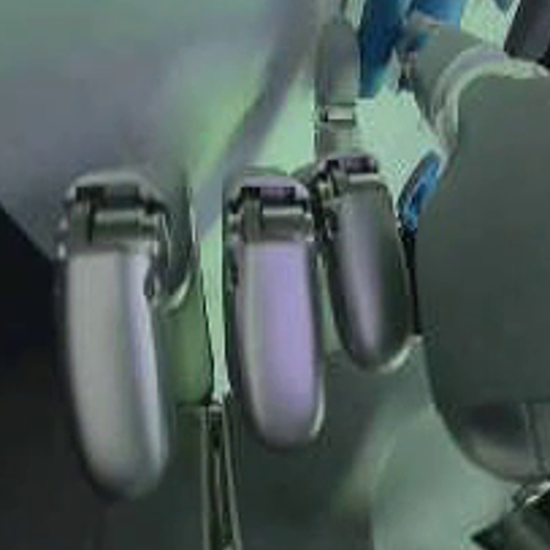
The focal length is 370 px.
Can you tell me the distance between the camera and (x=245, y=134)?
13.6 cm

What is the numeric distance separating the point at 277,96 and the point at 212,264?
7.2 cm

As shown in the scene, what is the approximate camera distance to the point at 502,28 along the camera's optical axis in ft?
0.810

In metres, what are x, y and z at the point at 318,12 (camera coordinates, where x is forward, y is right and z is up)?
(0.116, 0.012, 0.075)

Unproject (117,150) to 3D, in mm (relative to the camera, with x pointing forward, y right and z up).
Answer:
(105, -48, 26)

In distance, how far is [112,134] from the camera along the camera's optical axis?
0.328 feet

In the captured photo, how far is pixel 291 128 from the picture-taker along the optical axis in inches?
5.99

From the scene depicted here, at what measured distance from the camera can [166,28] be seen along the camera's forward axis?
0.089 m

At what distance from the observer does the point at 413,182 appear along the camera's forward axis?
1.033 ft

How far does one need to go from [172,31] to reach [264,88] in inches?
1.74

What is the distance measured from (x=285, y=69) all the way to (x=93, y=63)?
70mm

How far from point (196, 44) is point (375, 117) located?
12.7 cm

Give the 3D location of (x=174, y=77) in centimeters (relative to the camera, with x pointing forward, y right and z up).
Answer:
(10.1, -3.2, 4.3)

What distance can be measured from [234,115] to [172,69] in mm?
32

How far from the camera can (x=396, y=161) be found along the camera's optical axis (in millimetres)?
263

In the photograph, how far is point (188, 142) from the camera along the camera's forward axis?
0.121 meters

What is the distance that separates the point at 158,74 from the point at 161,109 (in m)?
0.010

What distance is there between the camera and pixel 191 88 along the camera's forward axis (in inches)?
4.23
